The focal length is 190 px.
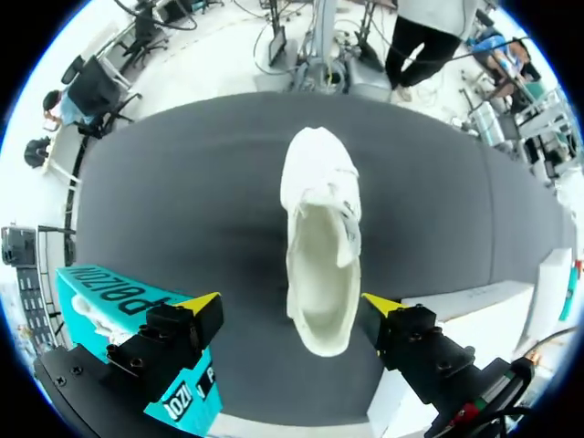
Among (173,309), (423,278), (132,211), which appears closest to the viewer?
(173,309)

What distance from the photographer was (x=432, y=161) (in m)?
0.278

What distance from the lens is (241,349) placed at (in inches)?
10.75

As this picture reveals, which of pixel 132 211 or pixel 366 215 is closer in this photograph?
pixel 366 215

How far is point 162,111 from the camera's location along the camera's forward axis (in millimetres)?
331

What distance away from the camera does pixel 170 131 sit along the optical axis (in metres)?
0.320

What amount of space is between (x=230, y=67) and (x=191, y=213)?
1.656m

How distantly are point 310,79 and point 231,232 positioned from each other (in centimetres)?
110.4

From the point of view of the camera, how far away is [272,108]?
12.03 inches

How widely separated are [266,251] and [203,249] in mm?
109

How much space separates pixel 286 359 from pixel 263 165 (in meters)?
0.323

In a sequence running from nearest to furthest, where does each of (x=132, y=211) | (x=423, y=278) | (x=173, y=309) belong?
1. (x=173, y=309)
2. (x=423, y=278)
3. (x=132, y=211)

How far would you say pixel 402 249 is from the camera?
0.269 m

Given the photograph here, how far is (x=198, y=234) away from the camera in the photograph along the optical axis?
293 millimetres

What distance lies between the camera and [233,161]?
0.299 m

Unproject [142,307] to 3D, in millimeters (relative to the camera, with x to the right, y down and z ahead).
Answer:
(-215, 121, 195)

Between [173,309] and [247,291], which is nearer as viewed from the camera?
[173,309]

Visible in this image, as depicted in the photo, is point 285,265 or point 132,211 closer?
point 285,265

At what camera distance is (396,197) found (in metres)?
0.277

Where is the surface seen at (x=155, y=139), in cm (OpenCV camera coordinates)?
(-30.7, -19.0, 32.2)

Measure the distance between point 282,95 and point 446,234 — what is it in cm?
39.8

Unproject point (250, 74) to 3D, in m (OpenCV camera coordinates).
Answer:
(-0.330, -1.184, 1.163)

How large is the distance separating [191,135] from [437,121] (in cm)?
51.7
